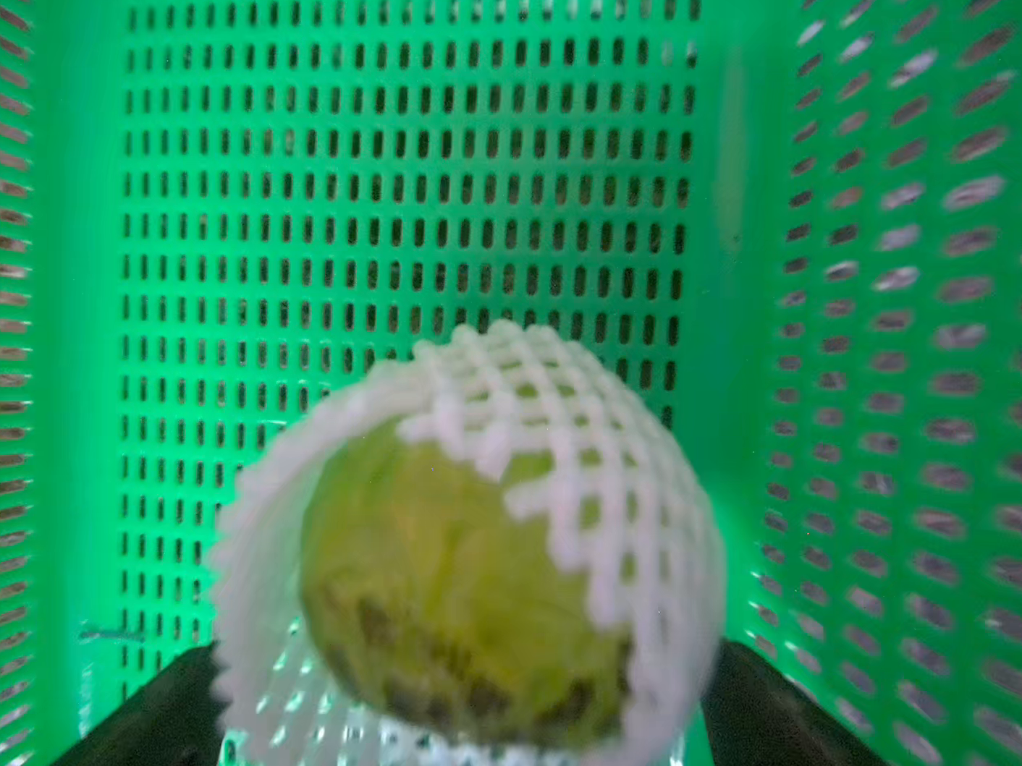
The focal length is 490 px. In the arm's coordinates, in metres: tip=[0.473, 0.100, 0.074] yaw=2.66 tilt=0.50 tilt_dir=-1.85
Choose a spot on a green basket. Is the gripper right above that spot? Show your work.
Green basket: at (394, 175)
Spot straight below the gripper: (477, 588)
Offset right in the image ≈ -0.024 m
Offset up in the image ≈ 0.110 m
Image right, in the arm's axes = (cos(yaw), sin(yaw)) = (cos(2.66), sin(2.66)) = (-0.886, 0.463)
Image up, in the arm's axes = (-sin(yaw), cos(yaw)) = (-0.463, -0.886)
Move = offset right * image right + offset up * image up = -0.024 * (-0.886, 0.463) + 0.110 * (-0.463, -0.886) = (-0.030, -0.109) m
New position = tip + move = (0.473, 0.100) + (-0.030, -0.109) = (0.443, -0.009) m
Distance to move = sqrt((-0.030)^2 + (-0.109)^2) = 0.113 m
Lined up (within 0.02 m)? 0.113 >= 0.02, so no
